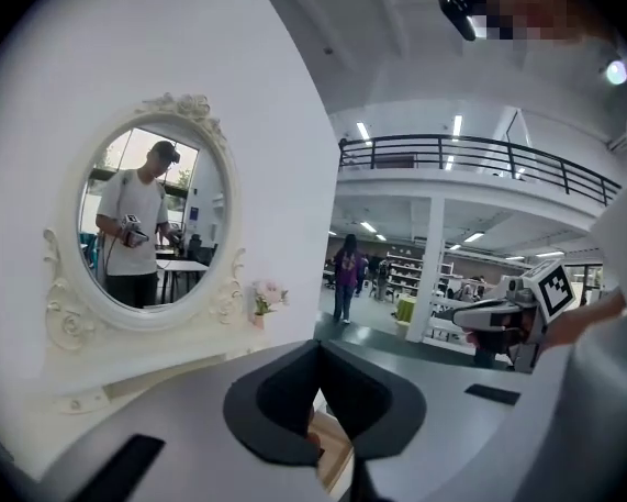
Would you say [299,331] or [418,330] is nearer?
[299,331]

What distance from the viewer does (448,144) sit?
2261mm

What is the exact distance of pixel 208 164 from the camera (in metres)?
0.47

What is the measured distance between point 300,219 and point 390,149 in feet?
10.22

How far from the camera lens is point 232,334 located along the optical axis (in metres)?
0.54

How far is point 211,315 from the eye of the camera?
1.645 ft

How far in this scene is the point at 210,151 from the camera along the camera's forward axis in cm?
45.1

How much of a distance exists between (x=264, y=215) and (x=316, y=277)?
24.43 inches

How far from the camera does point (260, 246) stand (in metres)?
0.68

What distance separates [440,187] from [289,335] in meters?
2.93

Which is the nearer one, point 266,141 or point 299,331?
point 266,141

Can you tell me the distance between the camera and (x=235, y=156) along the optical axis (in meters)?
0.51

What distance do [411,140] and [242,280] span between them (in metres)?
3.75

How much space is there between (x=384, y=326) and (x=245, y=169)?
3272mm

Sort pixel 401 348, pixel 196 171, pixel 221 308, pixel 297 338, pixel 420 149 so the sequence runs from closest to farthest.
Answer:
1. pixel 196 171
2. pixel 221 308
3. pixel 297 338
4. pixel 401 348
5. pixel 420 149

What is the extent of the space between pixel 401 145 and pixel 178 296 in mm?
3821

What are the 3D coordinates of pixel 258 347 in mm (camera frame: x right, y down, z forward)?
(-210, 363, 553)

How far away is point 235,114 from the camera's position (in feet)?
1.53

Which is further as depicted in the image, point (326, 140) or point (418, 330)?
point (418, 330)

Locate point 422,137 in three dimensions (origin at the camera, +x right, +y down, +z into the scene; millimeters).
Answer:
(2050, -2206, 2487)

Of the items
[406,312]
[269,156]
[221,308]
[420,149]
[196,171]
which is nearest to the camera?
[196,171]

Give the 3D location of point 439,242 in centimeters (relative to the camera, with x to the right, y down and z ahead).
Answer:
(193.2, -15.6, 216.1)

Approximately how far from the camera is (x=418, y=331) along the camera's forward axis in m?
2.25
